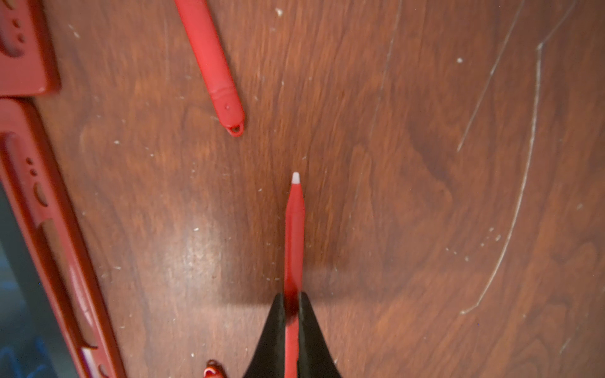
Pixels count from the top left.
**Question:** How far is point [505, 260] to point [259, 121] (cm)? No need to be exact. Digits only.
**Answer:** 13

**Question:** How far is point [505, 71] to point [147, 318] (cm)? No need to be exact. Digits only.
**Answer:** 18

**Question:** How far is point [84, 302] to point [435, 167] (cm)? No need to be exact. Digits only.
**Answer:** 15

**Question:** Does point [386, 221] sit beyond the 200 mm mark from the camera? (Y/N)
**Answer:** N

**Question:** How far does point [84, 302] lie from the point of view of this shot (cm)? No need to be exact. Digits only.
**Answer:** 9

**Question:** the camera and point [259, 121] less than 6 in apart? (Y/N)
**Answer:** Y

